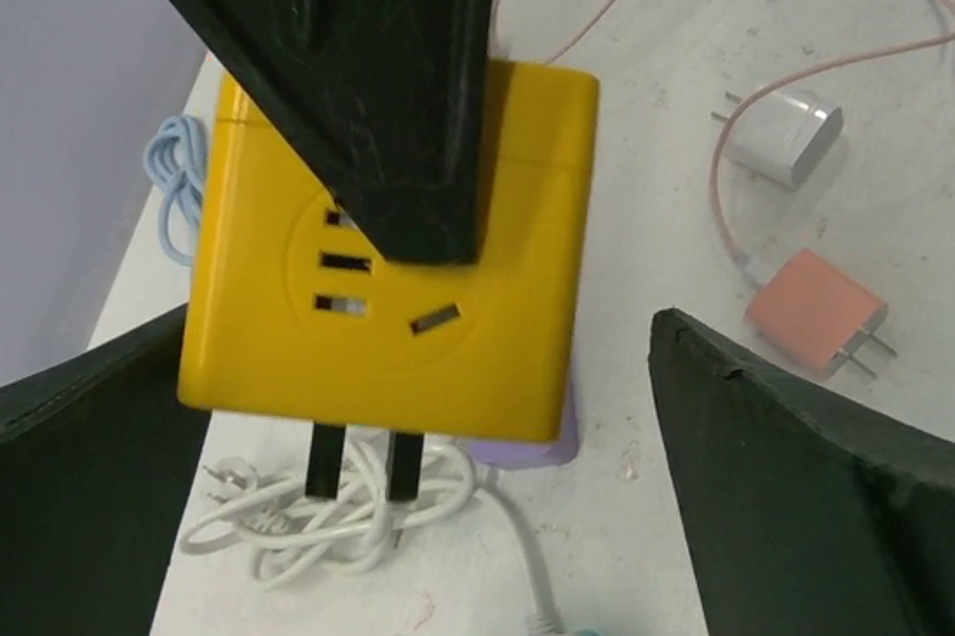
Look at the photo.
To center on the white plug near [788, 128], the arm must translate right.
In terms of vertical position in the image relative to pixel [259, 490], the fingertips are further up.
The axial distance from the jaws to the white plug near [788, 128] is 0.192 m.
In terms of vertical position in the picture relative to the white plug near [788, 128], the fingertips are further down.
